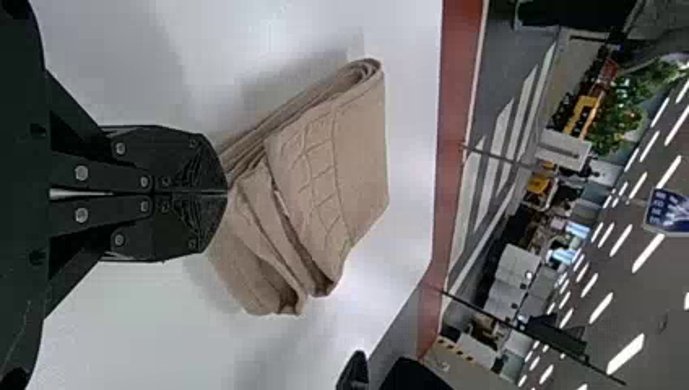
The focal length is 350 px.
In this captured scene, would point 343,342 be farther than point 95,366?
Yes

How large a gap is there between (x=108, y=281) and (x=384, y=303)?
21.39 inches

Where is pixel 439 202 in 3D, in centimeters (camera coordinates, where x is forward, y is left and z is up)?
(366.2, -98.6, -9.2)

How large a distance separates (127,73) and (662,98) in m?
15.250

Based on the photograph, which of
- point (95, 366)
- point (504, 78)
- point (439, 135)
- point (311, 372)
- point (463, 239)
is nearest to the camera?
point (95, 366)

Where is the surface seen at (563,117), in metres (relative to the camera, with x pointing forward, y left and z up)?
(7.935, -4.961, 1.722)

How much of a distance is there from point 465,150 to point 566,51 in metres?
4.445

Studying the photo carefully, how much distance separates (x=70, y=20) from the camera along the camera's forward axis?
174 mm

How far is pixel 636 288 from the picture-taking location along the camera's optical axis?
616.4 cm

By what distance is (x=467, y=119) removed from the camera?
11.198ft

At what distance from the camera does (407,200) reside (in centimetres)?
60.2

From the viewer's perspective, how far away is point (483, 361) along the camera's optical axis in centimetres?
746.1

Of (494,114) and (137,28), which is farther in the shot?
(494,114)

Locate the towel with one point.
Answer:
[338, 153]

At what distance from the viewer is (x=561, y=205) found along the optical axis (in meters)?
9.454

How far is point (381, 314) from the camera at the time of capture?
28.05 inches

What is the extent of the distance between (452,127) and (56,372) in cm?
321.5

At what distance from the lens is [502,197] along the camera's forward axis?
7.013 meters
